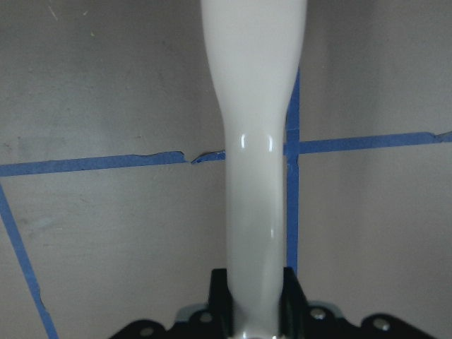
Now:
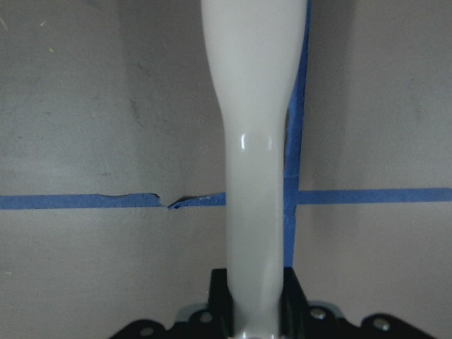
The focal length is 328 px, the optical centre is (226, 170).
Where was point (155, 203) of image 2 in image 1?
[180, 160]
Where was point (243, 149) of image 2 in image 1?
moved
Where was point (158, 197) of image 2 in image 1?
[183, 154]
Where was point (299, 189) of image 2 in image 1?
[300, 140]
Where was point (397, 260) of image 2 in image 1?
[387, 199]
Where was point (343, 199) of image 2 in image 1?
[337, 147]
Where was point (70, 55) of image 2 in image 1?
[107, 37]
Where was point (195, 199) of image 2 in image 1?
[214, 154]
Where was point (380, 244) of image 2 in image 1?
[372, 185]
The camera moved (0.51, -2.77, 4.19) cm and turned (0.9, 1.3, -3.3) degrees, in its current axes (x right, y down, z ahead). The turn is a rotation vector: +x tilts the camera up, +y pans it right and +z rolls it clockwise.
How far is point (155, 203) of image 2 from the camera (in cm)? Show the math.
Same point in image 1: (180, 160)
Lens distortion: small
With the camera's turn undone = (180, 160) rotated by (-0.9, -1.3, 3.3) degrees = (173, 162)
Parallax in y = 162 − 203 = -41 px
Pixels from centre = 162 − 170 = -8 px
Depth = (focal length × move down − pixels from centre × move ahead) ÷ parallax = (328 × (-2.77) − (-8) × 4.19) ÷ (-41) = (-908.56 − (-33.52)) ÷ (-41) = -875.04 ÷ (-41) = 21.3 cm
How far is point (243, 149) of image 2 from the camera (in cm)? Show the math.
Same point in image 1: it moved, so can't triangulate
Depth ≈ 13.6 cm
